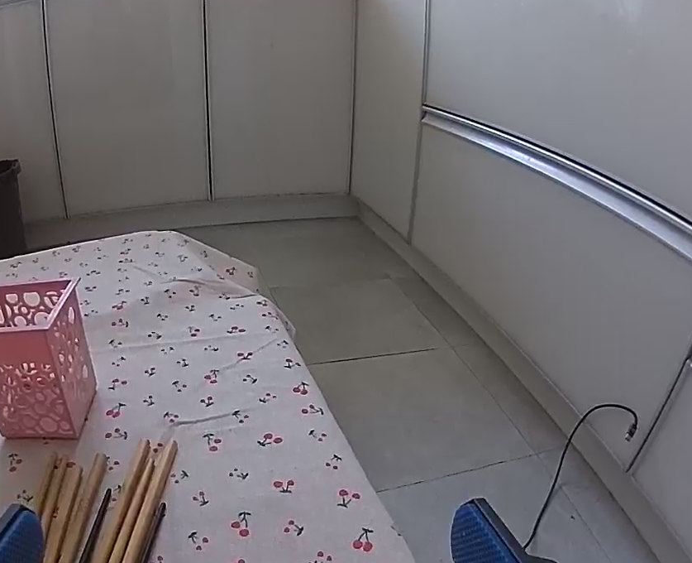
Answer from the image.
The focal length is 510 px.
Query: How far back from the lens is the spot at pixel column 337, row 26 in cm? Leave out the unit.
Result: 127.1
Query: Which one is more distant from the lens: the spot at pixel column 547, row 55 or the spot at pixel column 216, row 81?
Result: spot at pixel column 216, row 81
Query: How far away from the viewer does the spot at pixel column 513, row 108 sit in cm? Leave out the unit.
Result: 78.0
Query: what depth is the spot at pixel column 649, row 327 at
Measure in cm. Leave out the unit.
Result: 56.2
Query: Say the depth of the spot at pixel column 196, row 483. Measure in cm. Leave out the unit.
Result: 30.6
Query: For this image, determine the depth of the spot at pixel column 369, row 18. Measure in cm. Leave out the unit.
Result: 121.3
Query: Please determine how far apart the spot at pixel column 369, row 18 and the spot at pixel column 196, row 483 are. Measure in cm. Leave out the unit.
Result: 123.8
